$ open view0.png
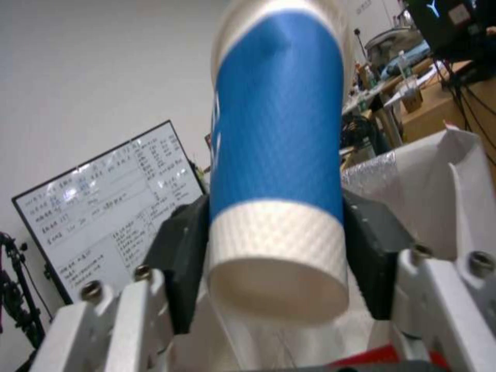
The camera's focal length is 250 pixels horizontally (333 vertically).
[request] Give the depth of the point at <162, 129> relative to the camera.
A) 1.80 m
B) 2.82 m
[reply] B) 2.82 m
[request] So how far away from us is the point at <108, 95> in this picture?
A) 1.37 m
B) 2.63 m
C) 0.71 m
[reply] B) 2.63 m
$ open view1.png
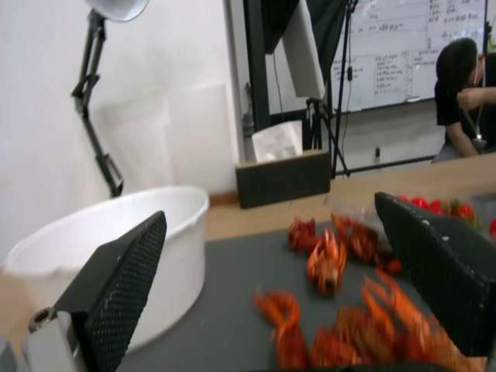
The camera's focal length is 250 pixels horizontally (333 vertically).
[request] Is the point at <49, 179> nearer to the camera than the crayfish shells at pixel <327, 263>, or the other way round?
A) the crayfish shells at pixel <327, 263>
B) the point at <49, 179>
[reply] A) the crayfish shells at pixel <327, 263>
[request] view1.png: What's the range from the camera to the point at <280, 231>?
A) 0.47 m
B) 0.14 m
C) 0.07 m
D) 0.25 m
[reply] A) 0.47 m
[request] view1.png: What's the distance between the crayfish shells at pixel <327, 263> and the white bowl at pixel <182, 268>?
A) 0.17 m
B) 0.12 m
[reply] A) 0.17 m
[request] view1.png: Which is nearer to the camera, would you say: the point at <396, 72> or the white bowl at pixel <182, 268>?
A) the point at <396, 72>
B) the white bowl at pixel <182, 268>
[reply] B) the white bowl at pixel <182, 268>
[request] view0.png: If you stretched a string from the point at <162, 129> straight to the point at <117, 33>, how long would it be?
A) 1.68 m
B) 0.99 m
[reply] B) 0.99 m
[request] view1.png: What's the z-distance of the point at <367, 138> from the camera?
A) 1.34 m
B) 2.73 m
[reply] B) 2.73 m
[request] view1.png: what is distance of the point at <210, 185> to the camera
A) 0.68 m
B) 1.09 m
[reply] A) 0.68 m
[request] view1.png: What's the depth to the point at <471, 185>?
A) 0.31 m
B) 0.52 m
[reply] B) 0.52 m
